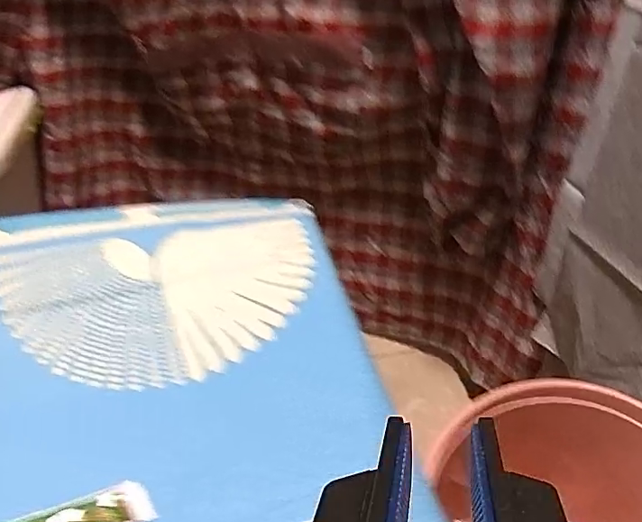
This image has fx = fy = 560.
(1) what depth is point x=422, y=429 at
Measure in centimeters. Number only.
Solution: 70.2
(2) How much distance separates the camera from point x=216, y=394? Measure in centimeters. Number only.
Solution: 34.0
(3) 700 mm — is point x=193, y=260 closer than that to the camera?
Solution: yes
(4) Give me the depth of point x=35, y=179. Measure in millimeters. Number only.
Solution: 715
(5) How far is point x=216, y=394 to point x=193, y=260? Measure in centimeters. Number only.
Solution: 13.2
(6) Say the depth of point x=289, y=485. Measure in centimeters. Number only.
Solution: 28.7
